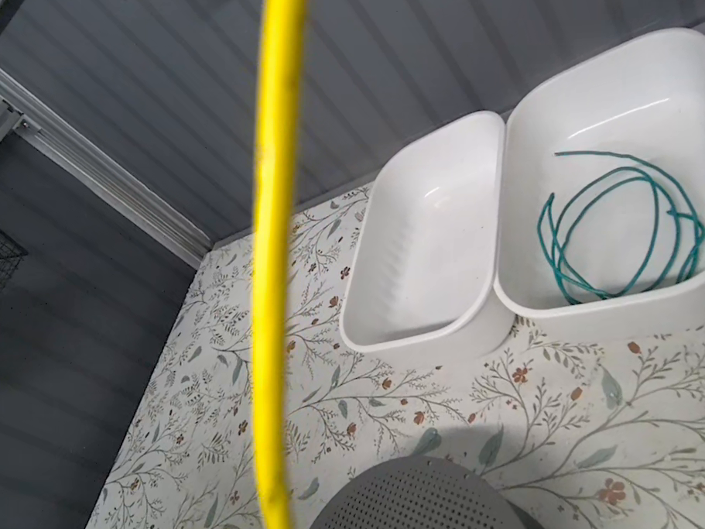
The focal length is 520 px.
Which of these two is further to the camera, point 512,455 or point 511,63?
point 511,63

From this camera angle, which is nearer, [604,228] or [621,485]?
[621,485]

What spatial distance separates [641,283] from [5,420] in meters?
0.801

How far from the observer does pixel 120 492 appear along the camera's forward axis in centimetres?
71.2

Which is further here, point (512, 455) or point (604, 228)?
point (604, 228)

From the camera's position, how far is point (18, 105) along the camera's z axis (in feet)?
2.644

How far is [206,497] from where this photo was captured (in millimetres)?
588

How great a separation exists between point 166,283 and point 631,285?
2.625ft

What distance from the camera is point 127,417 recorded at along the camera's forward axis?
85.3 centimetres

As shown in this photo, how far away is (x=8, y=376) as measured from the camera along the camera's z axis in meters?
0.740

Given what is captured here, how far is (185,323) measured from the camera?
867 mm

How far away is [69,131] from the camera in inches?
33.57

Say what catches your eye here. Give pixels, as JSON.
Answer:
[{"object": "green cable", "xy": [624, 233]}]

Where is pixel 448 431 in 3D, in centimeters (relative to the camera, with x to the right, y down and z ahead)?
(7.9, 13.0, 43.3)

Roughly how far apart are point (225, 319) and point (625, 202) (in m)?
0.562

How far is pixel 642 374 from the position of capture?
35.7cm

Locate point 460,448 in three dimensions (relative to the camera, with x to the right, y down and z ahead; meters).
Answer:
(0.086, 0.139, 0.418)

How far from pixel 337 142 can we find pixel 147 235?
0.418m
